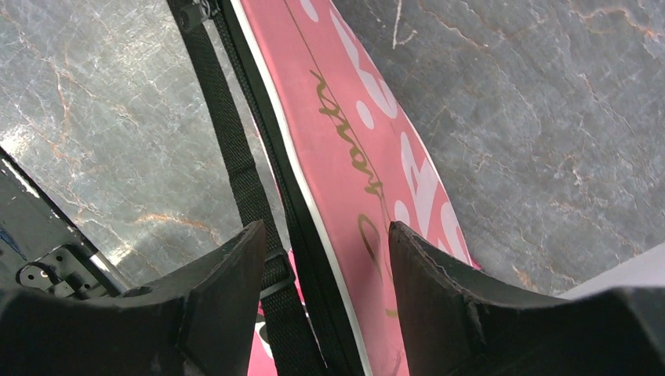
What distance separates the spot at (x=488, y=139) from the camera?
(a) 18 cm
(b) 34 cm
(b) 34 cm

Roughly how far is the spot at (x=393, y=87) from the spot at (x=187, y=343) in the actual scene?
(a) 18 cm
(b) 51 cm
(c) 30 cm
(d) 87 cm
(c) 30 cm

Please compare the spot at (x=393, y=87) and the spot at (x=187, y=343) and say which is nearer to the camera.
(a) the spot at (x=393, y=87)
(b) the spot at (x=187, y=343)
(b) the spot at (x=187, y=343)

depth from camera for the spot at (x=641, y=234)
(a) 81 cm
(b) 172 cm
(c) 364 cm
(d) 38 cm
(d) 38 cm

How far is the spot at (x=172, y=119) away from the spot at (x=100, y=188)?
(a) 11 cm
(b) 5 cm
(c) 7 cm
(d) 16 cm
(a) 11 cm

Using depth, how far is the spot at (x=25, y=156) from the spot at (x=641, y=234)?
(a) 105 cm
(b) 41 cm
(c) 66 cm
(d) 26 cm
(c) 66 cm

